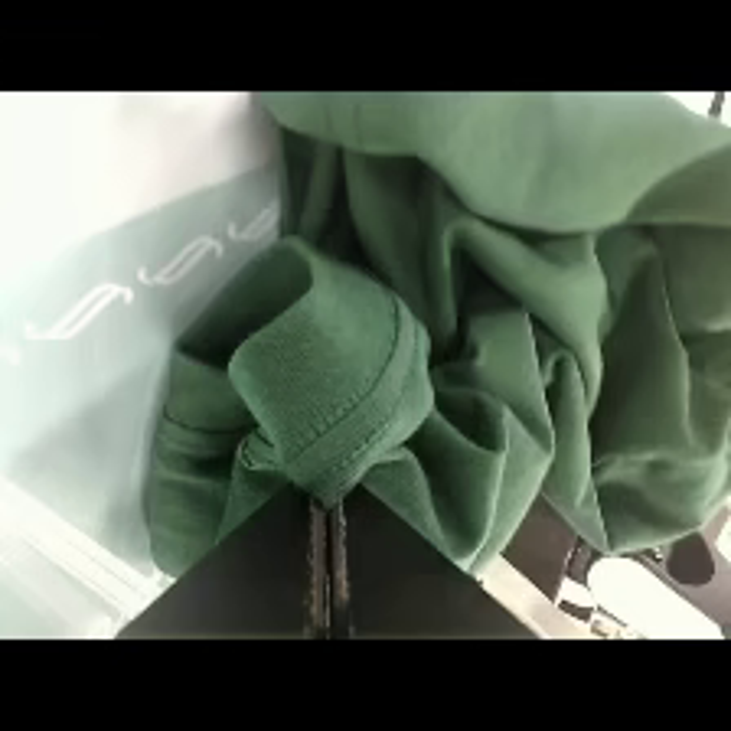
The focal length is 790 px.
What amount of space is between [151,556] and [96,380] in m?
0.080

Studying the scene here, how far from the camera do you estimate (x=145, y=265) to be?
0.677 feet

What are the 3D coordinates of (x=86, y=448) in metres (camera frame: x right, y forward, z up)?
(-0.070, 0.215, -0.019)

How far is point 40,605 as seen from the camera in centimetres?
22.5

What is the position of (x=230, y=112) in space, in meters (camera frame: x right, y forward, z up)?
(-0.030, 0.210, 0.071)

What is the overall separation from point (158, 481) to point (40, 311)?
0.073m

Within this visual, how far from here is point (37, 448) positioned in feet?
0.656

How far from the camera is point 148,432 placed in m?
0.235

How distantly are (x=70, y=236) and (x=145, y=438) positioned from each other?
0.073 metres

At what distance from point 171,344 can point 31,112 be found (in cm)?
8.2

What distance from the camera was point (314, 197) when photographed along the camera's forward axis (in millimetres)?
241

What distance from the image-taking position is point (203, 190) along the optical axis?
0.700ft

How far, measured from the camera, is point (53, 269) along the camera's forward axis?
0.597ft

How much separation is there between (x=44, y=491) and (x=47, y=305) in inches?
2.12

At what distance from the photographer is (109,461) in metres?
0.225

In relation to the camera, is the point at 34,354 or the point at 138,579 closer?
the point at 34,354

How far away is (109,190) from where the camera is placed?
0.612 ft

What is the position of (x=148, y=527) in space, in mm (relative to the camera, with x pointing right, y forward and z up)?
(-61, 248, -47)

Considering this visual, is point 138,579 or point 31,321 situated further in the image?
point 138,579
